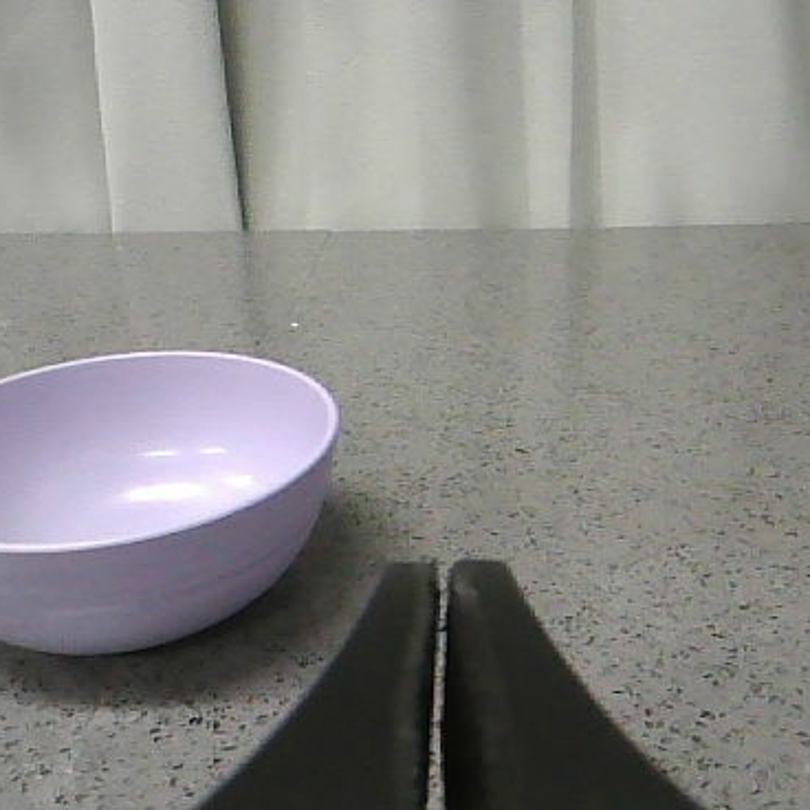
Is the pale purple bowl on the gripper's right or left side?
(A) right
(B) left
B

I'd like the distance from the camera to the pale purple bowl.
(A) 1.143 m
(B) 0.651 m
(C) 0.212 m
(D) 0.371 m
D

